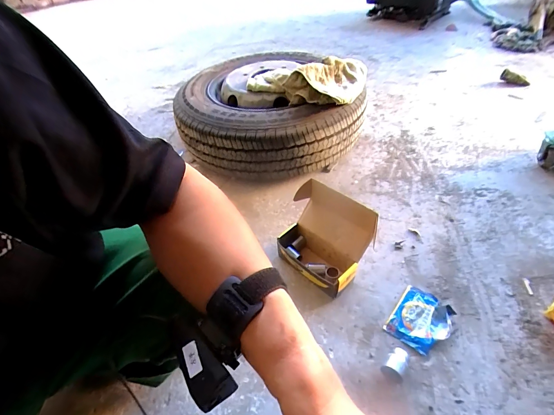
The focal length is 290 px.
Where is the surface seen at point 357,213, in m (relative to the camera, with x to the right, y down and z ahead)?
(0.164, 0.011, 0.601)

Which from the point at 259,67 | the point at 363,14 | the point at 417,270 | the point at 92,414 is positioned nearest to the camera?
the point at 92,414

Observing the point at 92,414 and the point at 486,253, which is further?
the point at 486,253

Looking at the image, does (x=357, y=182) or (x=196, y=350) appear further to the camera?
(x=357, y=182)

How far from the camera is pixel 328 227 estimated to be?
64.5cm

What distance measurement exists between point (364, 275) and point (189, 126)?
24.29 inches

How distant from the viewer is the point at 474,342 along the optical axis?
21.60 inches

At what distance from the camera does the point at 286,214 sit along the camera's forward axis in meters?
0.795

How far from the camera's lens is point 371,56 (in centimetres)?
156.6

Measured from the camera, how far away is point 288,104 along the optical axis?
2.807 feet

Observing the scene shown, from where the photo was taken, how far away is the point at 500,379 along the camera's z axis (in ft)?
1.655

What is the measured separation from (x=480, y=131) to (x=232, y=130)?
2.768 feet

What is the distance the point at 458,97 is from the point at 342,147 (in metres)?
0.690

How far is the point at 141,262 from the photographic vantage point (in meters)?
0.321

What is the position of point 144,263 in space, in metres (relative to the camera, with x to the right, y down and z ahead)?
(-0.144, 0.061, 0.320)

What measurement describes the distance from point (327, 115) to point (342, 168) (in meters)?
0.184

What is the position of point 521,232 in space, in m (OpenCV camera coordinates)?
(0.592, 0.061, 0.715)

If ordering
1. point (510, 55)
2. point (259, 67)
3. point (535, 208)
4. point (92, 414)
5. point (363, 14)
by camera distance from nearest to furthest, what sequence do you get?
point (92, 414)
point (535, 208)
point (259, 67)
point (510, 55)
point (363, 14)

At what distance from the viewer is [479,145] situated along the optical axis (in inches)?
37.93

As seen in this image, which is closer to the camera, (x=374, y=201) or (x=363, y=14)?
(x=374, y=201)

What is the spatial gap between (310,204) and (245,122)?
0.970ft

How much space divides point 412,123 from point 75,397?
121.2 centimetres

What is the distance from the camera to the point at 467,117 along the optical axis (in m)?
1.080
